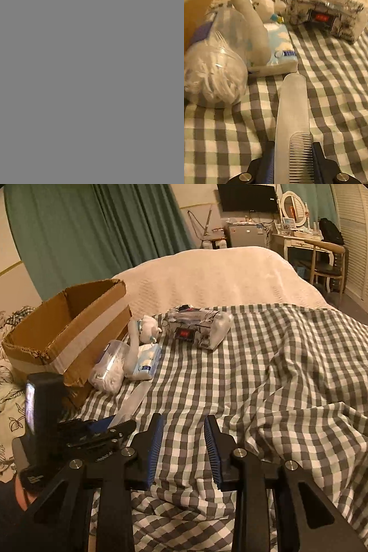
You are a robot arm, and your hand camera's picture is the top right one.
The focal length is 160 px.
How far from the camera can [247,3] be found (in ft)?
0.602

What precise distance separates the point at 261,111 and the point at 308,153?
0.054m

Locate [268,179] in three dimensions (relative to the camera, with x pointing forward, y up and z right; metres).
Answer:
(0.081, -0.047, -0.005)

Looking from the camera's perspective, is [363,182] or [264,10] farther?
[264,10]

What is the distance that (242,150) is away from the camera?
12.1 cm

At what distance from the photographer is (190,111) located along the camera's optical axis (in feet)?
0.436

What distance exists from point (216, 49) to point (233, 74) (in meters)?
0.028

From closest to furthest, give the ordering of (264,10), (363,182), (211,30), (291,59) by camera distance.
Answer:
(363,182), (211,30), (291,59), (264,10)

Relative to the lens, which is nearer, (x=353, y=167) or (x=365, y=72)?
(x=353, y=167)

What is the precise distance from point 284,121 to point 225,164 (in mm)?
60

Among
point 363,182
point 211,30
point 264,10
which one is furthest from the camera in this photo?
point 264,10

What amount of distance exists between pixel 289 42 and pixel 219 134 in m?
0.118

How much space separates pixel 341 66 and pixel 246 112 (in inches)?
5.09

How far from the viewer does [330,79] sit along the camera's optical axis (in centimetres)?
17.7

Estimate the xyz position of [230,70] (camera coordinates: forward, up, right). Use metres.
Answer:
(0.132, 0.019, -0.038)

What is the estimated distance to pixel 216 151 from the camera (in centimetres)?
11.6

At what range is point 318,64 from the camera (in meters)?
0.190

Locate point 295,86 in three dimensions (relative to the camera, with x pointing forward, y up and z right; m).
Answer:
(0.159, 0.005, 0.019)

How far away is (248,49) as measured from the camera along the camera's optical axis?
0.153m

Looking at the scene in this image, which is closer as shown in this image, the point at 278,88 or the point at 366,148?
the point at 366,148

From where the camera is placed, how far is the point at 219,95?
5.01 inches

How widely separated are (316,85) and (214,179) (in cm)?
13.2

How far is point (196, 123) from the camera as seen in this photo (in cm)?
12.7
